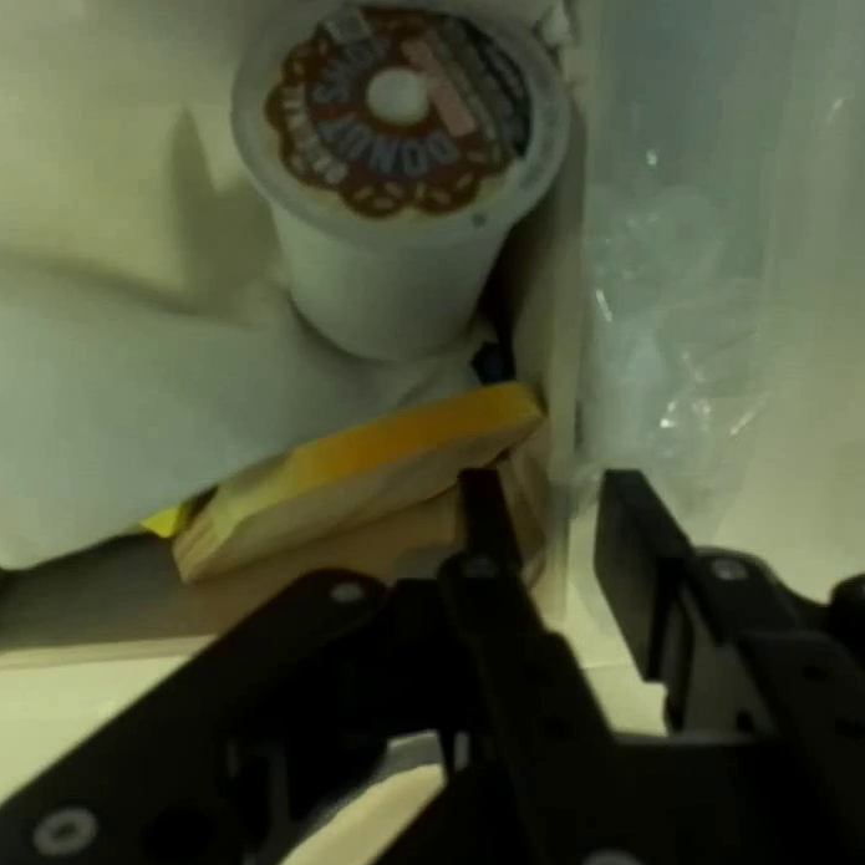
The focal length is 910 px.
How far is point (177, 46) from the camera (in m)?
0.132
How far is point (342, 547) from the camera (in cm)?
18.1
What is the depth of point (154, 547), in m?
0.192
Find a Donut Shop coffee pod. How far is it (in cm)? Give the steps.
Position in the image: (402, 108)
Edge pixels: (239, 72), (506, 232)
Size in pixels = sqrt((506 - 239)^2 + (232 - 72)^2) = 311 px
Physical size ≈ 4.6 cm
Depth = focal length * physical size / size in pixels = 910 * 4.6 / 311 = 13.5 cm
